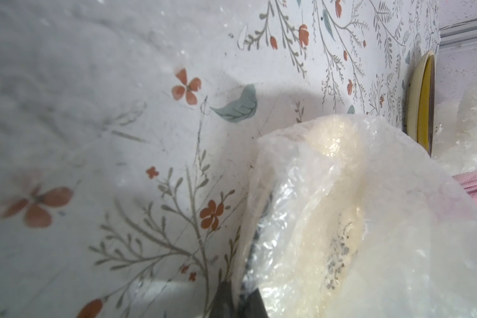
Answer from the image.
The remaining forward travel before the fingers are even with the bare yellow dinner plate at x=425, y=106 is 27.2 cm.
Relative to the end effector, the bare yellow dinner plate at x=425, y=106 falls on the right.
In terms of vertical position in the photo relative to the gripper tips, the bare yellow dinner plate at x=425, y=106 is further up.
